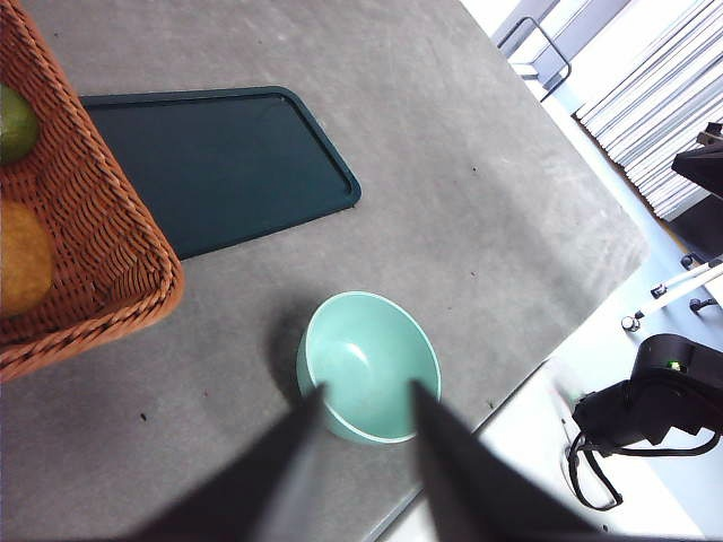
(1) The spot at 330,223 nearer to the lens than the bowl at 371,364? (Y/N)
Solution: N.
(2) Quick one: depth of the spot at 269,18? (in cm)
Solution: Roughly 64.8 cm.
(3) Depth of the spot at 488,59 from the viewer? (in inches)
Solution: The camera is 38.4 in from the spot at 488,59.
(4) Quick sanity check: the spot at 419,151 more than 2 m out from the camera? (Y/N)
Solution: N.
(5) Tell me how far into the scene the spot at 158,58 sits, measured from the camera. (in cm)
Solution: Maybe 50.6 cm.
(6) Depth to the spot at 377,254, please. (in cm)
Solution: Somewhere near 53.3 cm.
